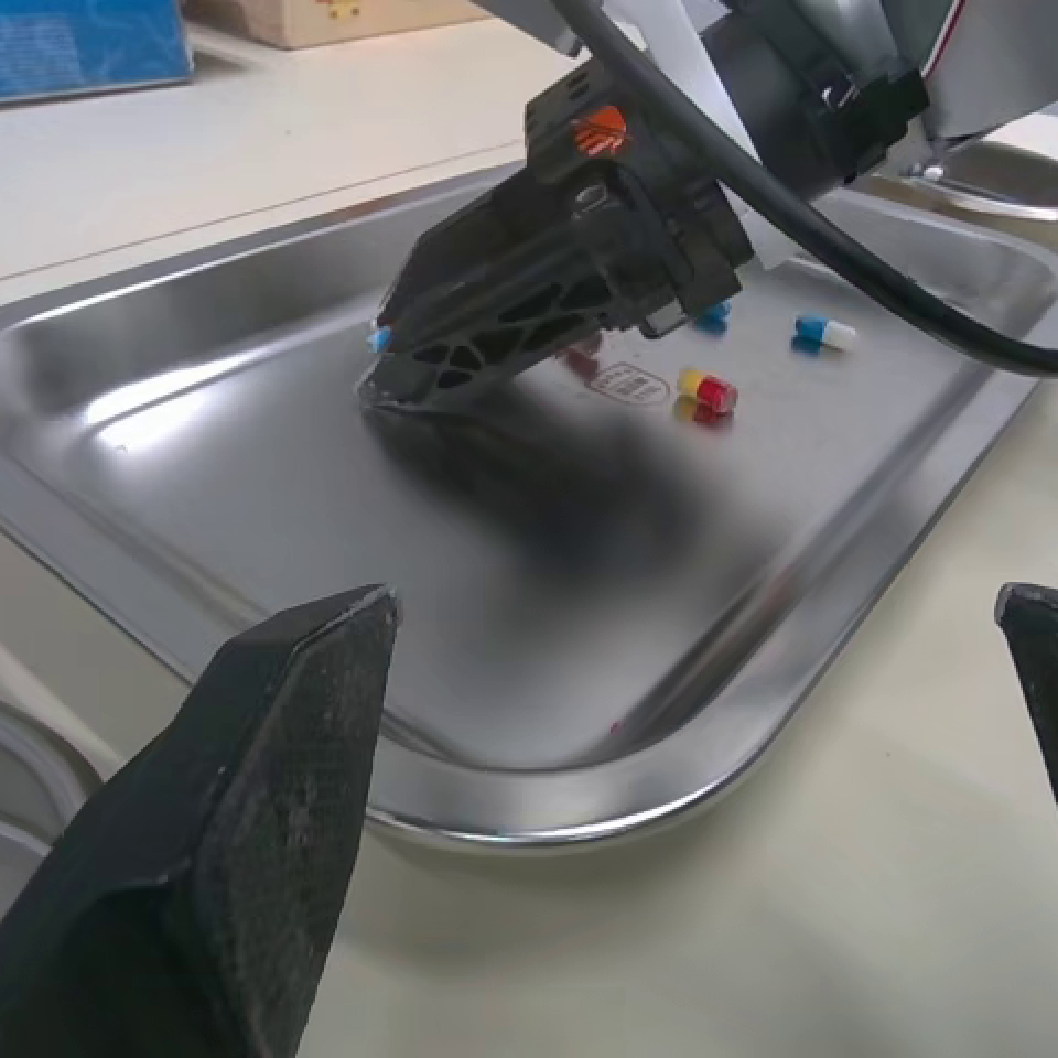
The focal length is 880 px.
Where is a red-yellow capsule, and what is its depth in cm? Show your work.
Pixel: (710, 391)
Edge pixels: (680, 375), (734, 404)
Span in pixels = √((734 − 680)² + (404 − 375)²) = 61 px
True span ≈ 1.8 cm
Depth = focal length × true span / span in pixels = 880 × 1.8 / 61 = 26.0 cm
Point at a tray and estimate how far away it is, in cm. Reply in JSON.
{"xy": [629, 578], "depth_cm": 18.6}
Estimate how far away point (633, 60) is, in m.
0.137
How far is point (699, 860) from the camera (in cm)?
13.4
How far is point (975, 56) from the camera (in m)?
0.180
